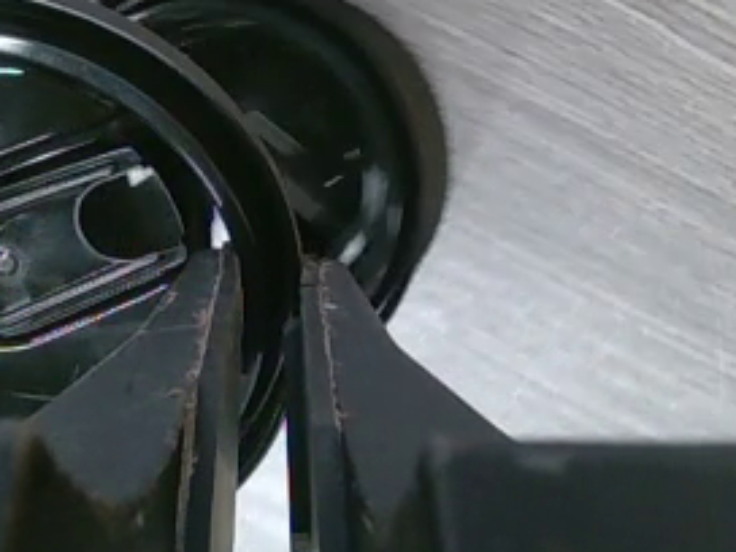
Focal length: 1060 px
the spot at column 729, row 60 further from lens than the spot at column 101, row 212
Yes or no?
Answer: yes
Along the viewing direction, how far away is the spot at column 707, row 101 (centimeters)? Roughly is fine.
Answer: 28 cm
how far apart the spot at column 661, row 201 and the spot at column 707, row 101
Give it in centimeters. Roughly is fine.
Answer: 3 cm
